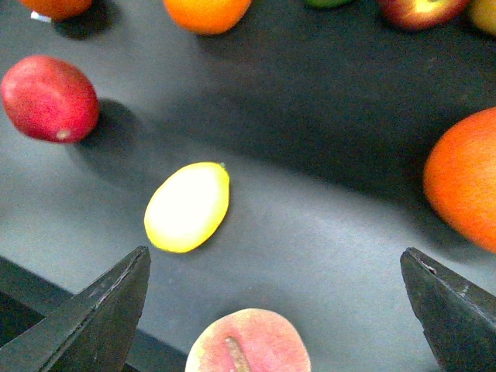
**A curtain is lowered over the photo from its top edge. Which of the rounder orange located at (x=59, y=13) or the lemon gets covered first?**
the rounder orange

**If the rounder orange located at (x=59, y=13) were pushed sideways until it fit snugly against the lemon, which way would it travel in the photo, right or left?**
right

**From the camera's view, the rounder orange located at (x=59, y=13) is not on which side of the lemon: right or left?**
right

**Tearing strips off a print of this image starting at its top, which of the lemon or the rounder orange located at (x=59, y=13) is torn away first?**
the rounder orange

